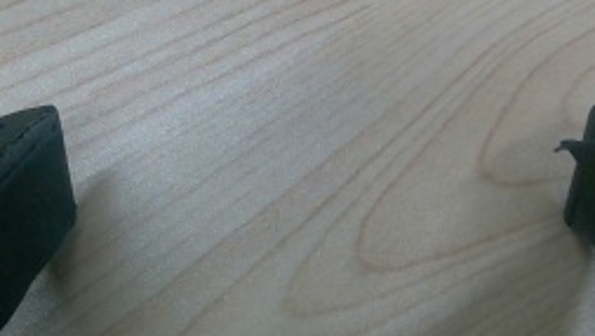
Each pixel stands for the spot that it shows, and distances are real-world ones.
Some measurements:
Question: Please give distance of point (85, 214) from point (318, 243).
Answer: 45 mm.

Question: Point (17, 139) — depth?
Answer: 72 mm.

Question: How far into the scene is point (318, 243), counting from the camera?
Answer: 98 mm.

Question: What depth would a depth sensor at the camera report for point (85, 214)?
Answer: 98 mm.

